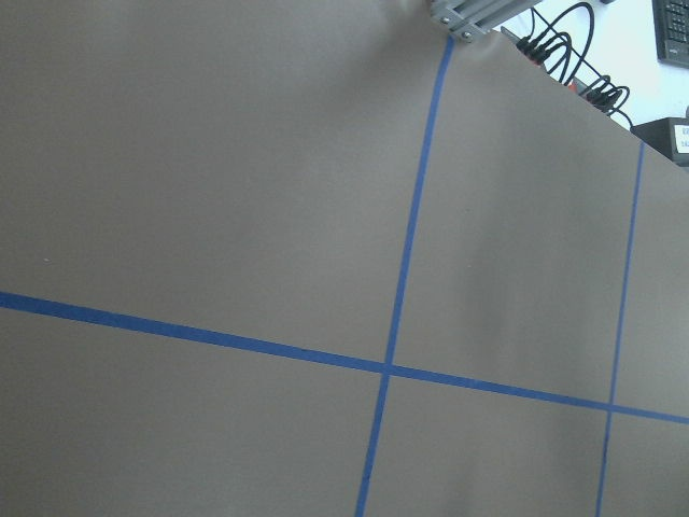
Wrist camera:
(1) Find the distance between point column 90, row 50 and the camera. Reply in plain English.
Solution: Point column 90, row 50 sits about 35.8 cm away.
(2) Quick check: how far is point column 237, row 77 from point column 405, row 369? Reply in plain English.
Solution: ~31.0 cm
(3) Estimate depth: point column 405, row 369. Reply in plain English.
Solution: Estimated at 49.3 cm.
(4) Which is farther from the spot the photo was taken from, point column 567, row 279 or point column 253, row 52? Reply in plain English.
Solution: Point column 567, row 279 is the farther one.
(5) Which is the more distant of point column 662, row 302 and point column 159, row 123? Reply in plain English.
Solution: Point column 662, row 302, it's more distant.
